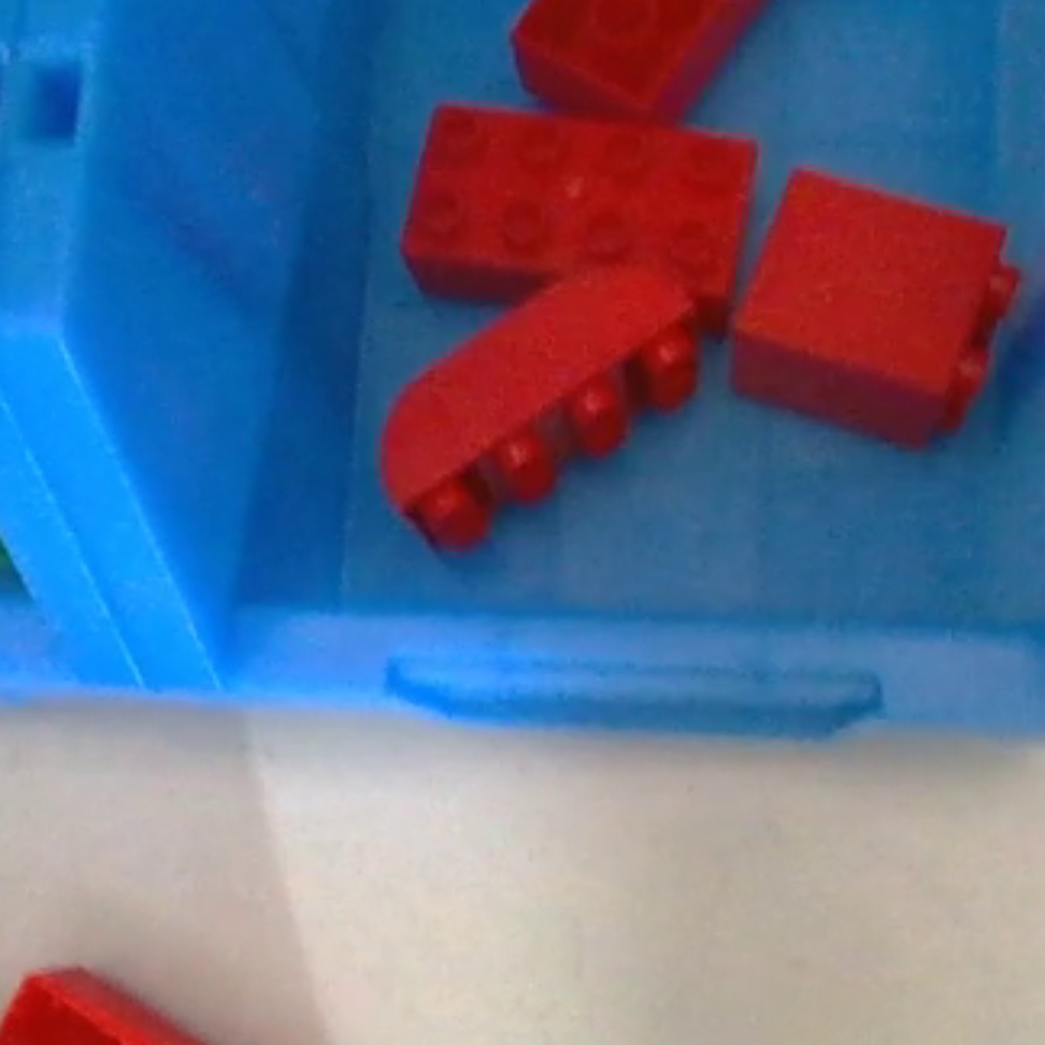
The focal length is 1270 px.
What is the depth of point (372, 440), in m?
0.258
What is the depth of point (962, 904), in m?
0.233
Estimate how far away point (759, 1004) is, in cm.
23.6
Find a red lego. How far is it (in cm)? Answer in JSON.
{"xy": [885, 291], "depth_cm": 21.6}
